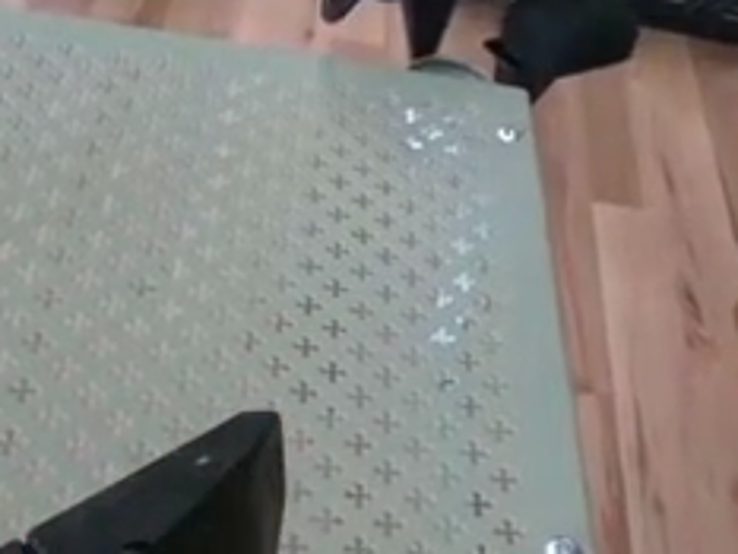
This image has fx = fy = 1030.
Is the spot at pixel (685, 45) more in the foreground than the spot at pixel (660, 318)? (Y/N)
N
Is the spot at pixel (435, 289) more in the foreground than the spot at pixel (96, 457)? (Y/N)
N
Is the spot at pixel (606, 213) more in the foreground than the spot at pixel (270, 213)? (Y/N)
N
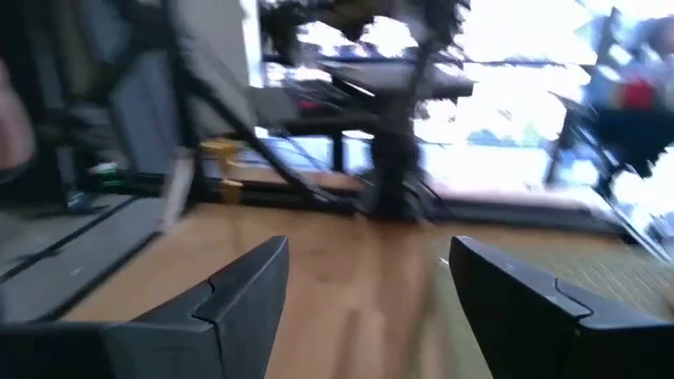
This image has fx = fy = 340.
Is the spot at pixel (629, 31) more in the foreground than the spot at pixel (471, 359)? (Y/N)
N
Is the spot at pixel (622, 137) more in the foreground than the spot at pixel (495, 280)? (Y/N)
N
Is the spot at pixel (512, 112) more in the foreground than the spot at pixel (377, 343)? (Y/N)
N
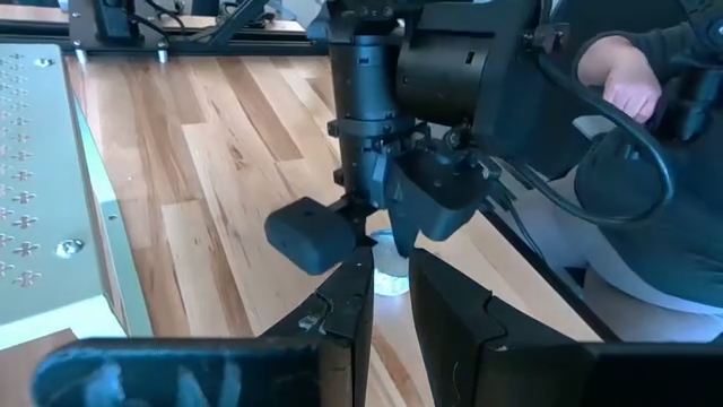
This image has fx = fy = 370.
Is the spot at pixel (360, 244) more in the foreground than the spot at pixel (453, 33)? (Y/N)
N
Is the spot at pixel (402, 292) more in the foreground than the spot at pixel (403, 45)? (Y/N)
N
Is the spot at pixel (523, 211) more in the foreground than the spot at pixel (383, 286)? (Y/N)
N
